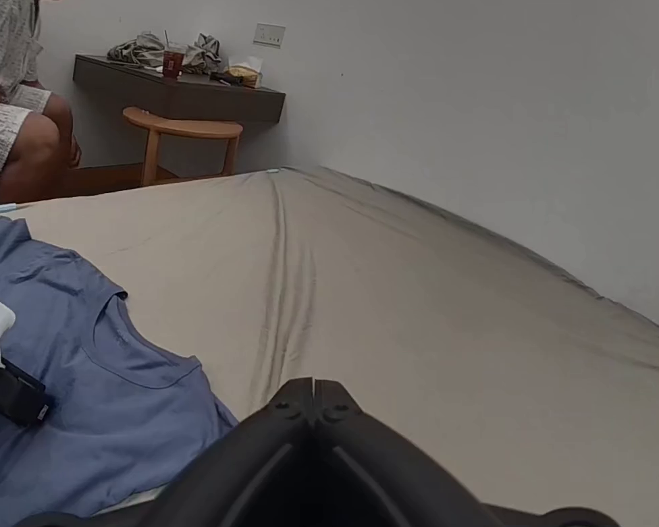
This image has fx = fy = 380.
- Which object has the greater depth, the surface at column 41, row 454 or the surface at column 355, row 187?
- The surface at column 355, row 187.
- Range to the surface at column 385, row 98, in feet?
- 4.5 feet.
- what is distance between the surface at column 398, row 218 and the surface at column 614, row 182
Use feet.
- 2.4 feet.
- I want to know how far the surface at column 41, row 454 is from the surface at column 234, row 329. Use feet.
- 1.1 feet.
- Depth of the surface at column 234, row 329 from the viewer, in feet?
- 1.8 feet.
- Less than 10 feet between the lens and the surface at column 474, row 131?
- Yes.
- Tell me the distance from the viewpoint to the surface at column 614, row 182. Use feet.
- 3.3 feet.
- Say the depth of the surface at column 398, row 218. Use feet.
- 4.0 feet.
